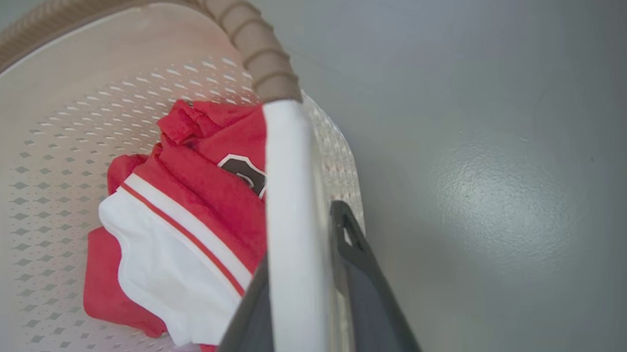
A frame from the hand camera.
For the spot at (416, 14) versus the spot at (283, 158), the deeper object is the spot at (416, 14).
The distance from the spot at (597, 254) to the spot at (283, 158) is 20.1 cm.
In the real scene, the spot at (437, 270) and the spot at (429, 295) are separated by 1.9 cm, point to point.
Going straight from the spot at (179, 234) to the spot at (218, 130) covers 7.0 cm.
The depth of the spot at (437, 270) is 19.3 cm.
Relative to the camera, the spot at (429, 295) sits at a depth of 19.4 cm.
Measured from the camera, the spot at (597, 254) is 16.1 cm away.
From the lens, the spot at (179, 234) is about 16.7 cm away.
